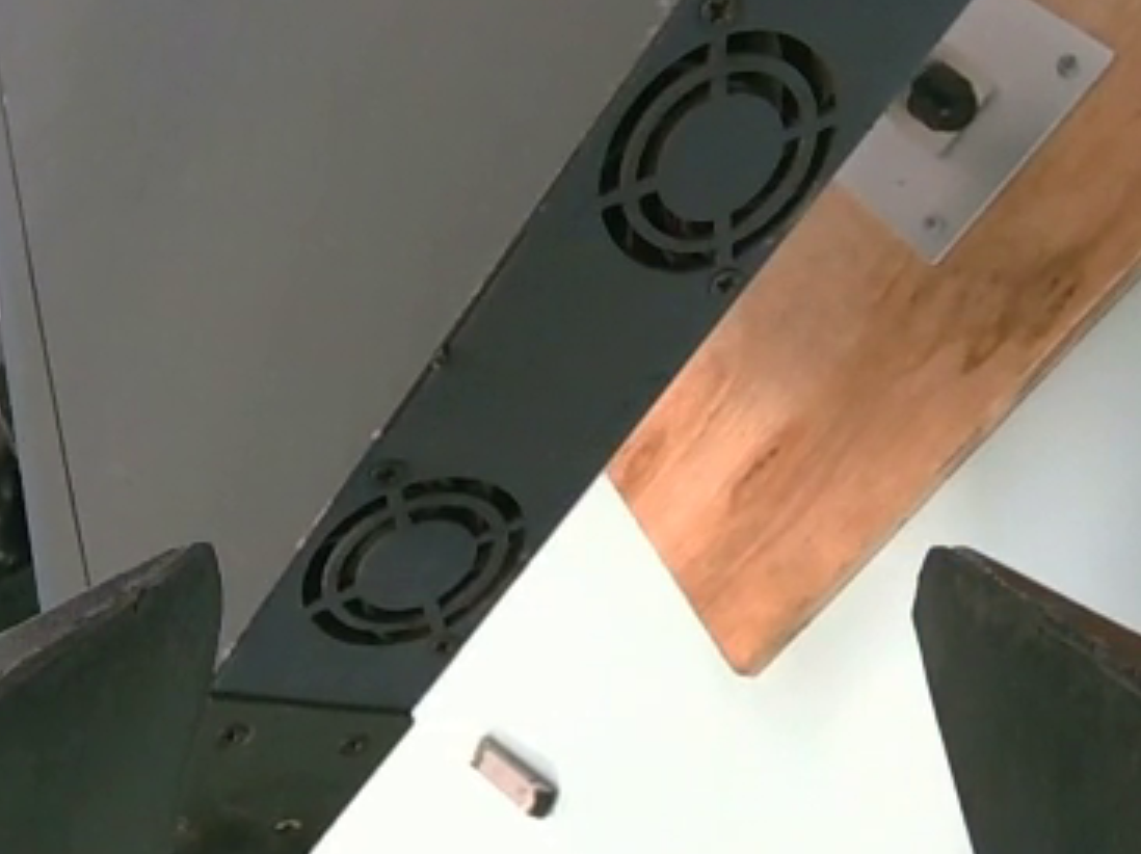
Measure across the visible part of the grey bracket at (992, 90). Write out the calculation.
Real size ≈ 9.9 cm
Edge pixels: (885, 220), (1054, 16)
Apparent size = sqrt((1054 - 885)^2 + (220 - 16)^2) = 265 px
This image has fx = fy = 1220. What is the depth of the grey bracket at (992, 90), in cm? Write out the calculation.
Depth = focal length * real size / apparent size = 1220 * 9.9 / 265 = 45.6 cm
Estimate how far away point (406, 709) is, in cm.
22.0
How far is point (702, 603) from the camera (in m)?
0.517
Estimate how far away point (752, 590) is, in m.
0.501
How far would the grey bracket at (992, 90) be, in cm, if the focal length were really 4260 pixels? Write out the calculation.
Depth = focal length * real size / apparent size = 4260 * 9.9 / 265 = 159.1 cm
